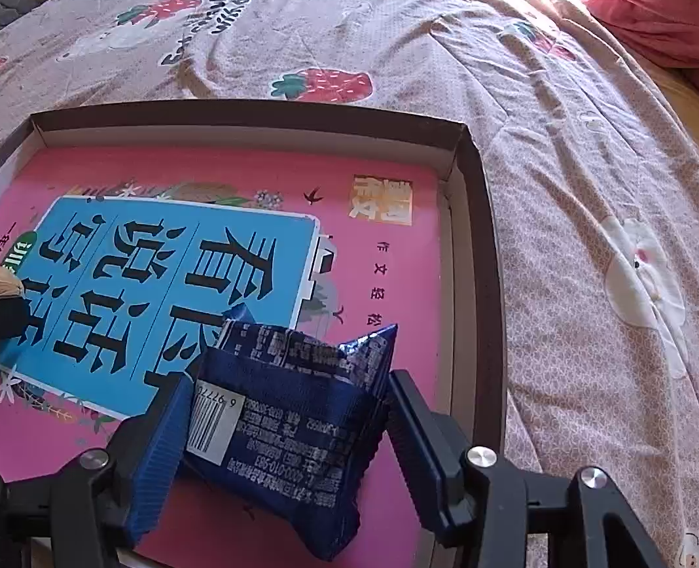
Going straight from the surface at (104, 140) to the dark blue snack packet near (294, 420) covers 9 in.
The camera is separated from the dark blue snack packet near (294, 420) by 4 in.
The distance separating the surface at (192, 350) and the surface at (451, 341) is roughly 4 in.
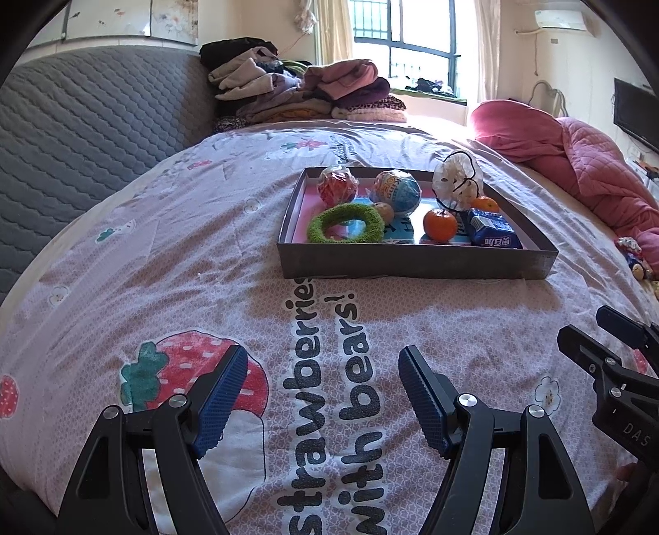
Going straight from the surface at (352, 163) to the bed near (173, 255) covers 14 in.
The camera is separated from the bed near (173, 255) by 10 in.
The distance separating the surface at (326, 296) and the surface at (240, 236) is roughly 5 in.
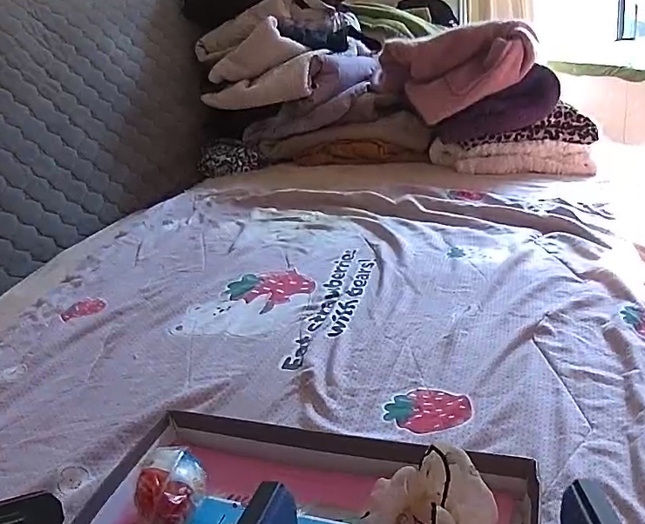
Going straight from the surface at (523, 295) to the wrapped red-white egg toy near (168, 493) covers 17 in.
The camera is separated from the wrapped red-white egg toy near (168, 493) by 13 in.
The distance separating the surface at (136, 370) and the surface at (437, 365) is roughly 12 in.
